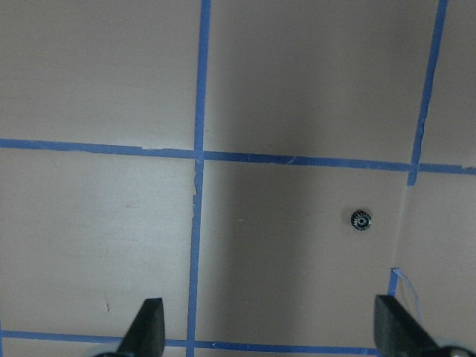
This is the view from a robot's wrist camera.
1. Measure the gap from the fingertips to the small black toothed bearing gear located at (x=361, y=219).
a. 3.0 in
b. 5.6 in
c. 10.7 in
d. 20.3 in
c.
